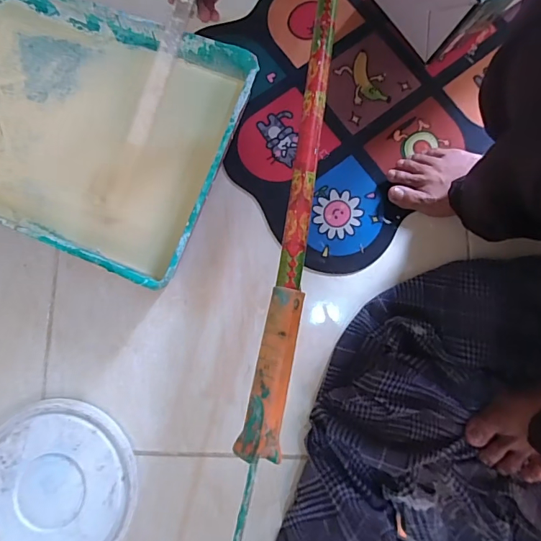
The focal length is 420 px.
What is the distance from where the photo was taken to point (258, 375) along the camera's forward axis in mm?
349

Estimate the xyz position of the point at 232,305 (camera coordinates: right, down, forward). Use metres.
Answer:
(-0.046, 0.038, 0.498)

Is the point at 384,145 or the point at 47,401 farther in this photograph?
the point at 384,145

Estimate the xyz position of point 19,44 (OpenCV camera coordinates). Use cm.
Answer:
(-30.8, -27.7, 45.8)

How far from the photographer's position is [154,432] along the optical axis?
1.603 feet

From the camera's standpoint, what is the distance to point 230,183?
50.0 cm

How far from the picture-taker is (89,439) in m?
0.47

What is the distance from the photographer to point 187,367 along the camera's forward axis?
1.625 feet

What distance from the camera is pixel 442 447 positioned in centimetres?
46.2

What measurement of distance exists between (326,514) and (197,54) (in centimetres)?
51.1

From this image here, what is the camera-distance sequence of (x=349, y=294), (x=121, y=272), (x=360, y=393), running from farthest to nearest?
(x=349, y=294) → (x=360, y=393) → (x=121, y=272)

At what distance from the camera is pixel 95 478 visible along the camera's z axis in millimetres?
473

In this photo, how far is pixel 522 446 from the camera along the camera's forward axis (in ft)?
1.62

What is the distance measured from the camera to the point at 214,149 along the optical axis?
1.592 ft

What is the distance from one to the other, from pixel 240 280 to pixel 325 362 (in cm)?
13.5

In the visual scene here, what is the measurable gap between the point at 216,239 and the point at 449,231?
0.29 metres

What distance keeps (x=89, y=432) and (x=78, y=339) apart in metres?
0.10

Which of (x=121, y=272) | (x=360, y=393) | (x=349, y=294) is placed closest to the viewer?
(x=121, y=272)

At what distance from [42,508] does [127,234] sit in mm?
305

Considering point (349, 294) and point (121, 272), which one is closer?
point (121, 272)

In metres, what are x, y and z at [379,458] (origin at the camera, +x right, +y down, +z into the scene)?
(0.103, 0.176, 0.436)

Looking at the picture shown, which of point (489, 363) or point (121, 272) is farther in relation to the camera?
point (489, 363)

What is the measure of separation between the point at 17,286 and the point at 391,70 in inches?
21.34
